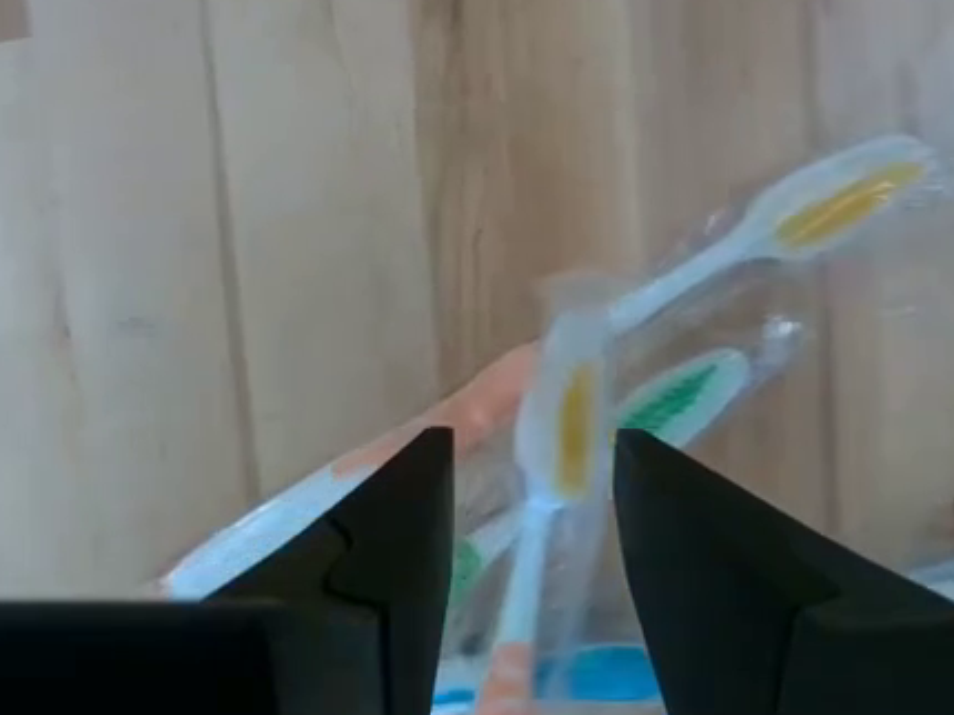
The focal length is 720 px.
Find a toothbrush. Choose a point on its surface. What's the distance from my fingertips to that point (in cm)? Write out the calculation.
Where the fingertips would meet: at (536, 456), depth ≈ 10.9 cm
Toothbrush: at (833, 196), depth ≈ 13.7 cm
Forward = object depth - fingertip depth = 13.7 - 10.9 = 2.8 cm
Right of the fingertips ≈ 6.0 cm
Down from the fingertips ≈ -4.5 cm
Distance = √(forward² + right² + down²) = √(2.8² + 6.0² + (-4.5)²) = 8.0 cm
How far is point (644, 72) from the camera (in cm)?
14.1
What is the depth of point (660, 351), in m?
0.145
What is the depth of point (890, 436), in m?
0.139
